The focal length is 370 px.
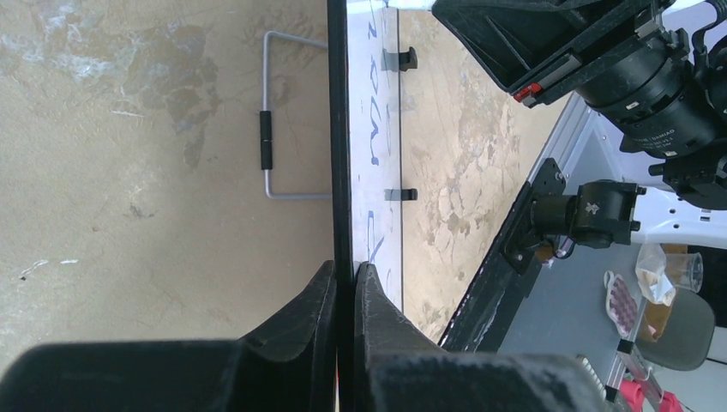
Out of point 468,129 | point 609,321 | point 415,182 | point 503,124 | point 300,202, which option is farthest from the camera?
point 609,321

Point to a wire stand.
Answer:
(266,141)

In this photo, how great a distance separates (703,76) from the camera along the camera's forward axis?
23.6 cm

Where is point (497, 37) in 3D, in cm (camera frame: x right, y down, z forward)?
(8.9, -11.9, 25.3)

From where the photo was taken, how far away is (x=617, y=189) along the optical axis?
0.475 m

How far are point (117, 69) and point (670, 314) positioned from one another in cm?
160.9

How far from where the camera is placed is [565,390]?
0.105 ft

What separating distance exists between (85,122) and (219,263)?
5.63 inches

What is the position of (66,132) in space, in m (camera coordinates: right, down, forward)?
(-0.211, -0.053, 0.254)

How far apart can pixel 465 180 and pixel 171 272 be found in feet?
1.212

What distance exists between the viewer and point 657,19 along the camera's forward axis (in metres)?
0.196

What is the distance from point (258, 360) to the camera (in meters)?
0.042

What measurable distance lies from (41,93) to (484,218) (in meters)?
0.490

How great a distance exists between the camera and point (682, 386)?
1.554 m

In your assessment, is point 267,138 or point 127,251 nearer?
point 127,251

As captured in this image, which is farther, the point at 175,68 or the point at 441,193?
the point at 441,193

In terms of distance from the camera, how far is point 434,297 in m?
0.475

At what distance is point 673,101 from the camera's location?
241 mm
